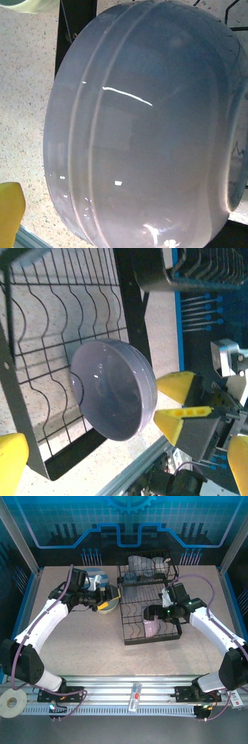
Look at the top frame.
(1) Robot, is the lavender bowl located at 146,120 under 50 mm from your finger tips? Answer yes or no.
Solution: yes
